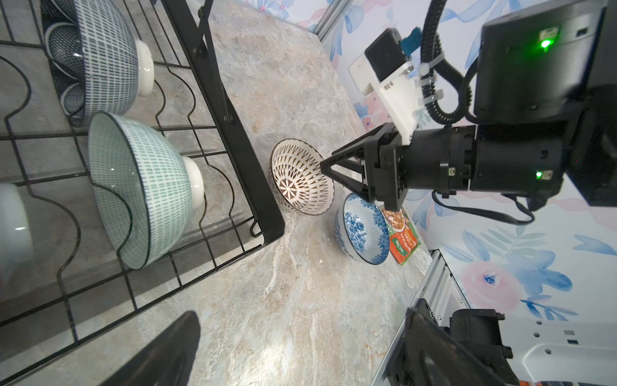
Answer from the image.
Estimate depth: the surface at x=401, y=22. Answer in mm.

It's about 562 mm away.

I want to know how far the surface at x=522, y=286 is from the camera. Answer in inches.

It's about 20.8 in away.

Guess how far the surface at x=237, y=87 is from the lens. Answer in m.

Around 0.370 m.

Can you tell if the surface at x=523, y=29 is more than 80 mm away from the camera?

Yes

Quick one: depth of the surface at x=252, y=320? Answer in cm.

I'd say 25.2 cm.

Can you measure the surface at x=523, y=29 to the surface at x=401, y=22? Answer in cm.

Around 54.7 cm, point to point.

